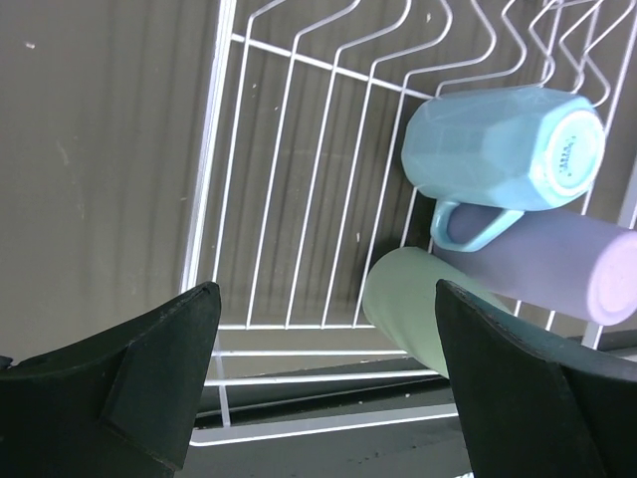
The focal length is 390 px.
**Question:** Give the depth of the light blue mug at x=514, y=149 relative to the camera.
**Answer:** 8.5 inches

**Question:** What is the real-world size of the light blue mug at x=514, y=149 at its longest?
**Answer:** 4.8 inches

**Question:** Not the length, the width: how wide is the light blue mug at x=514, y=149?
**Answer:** 3.3 inches

